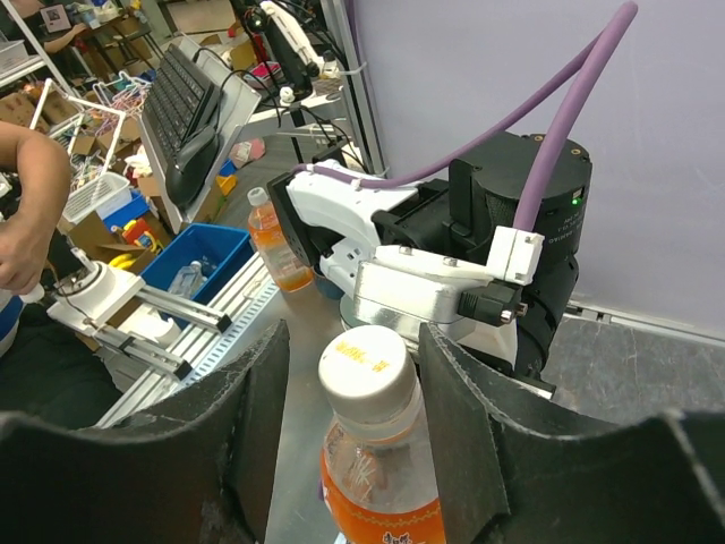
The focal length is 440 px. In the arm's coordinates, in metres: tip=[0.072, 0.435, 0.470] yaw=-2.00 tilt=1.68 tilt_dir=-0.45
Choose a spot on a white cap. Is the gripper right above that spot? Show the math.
White cap: pixel (365, 365)
Going straight down, the gripper lands at: (354, 334)
Error right in the picture ≈ 0.004 m
Error up in the picture ≈ -0.014 m
Picture right, in the arm's axes = (cos(yaw), sin(yaw)) = (cos(-2.00), sin(-2.00)) = (-0.416, -0.909)
Picture up, in the arm's axes = (-sin(yaw), cos(yaw)) = (0.909, -0.416)
Move = error right × picture right + error up × picture up = 0.004 × (-0.416, -0.909) + (-0.014) × (0.909, -0.416) = (-0.014, 0.002) m
Target = tip + move = (0.072, 0.435) + (-0.014, 0.002) = (0.058, 0.437) m
Distance to move = √((-0.014)² + 0.002²) = 0.014 m
Lined up (within 0.02 m)? 0.014 < 0.02, so yes
